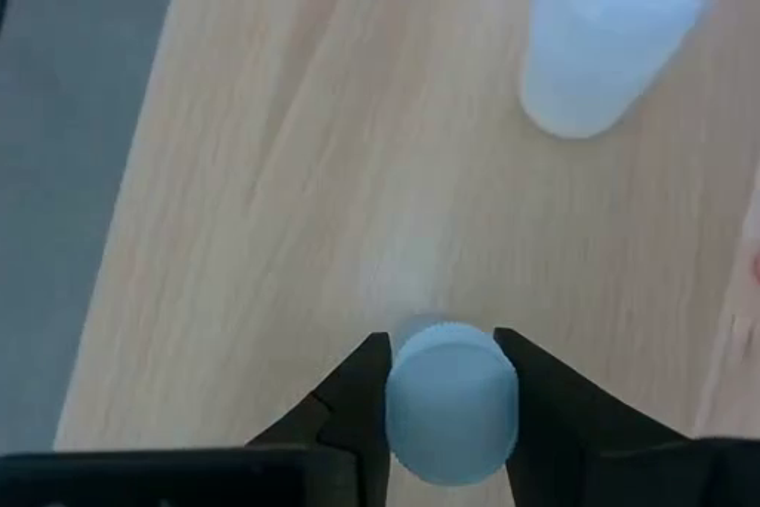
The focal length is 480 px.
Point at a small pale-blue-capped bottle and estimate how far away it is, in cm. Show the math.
Position in the image: (451, 403)
Edge pixels: (452, 322), (452, 485)
Apparent span = 485 − 322 = 163 px
Real span ≈ 2.9 cm
Distance = focal length × real span / apparent span = 480 × 2.9 / 163 = 8.5 cm
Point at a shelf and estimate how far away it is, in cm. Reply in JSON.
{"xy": [268, 193], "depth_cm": 15.4}
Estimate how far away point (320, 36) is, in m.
0.154
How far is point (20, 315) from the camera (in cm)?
111.8
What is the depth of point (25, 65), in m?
1.148
